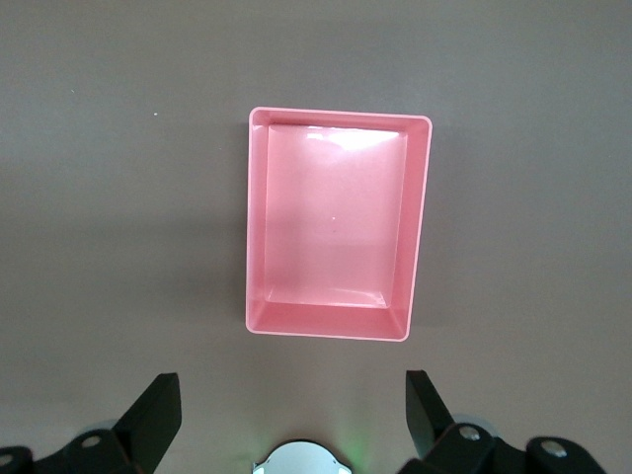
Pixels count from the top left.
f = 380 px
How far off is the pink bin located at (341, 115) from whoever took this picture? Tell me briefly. Roughly 511 millimetres.
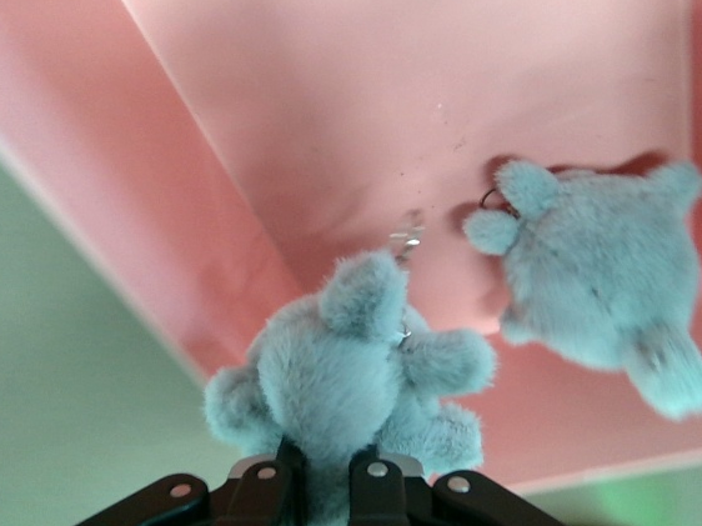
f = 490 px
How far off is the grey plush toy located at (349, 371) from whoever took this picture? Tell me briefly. Roughly 139 millimetres.
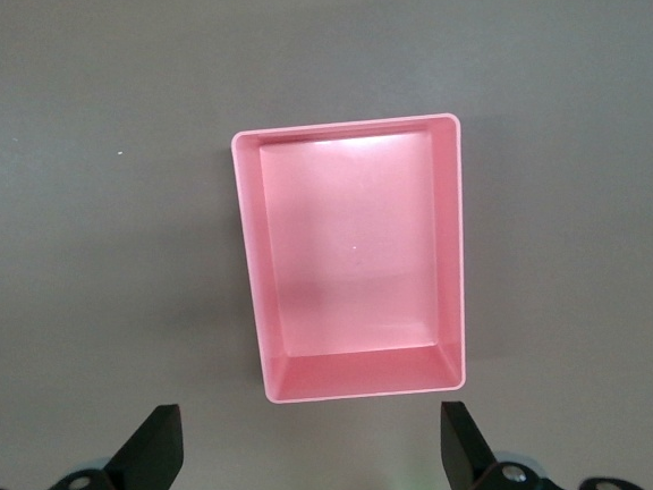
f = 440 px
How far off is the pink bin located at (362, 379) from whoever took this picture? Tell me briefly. Roughly 555 millimetres.
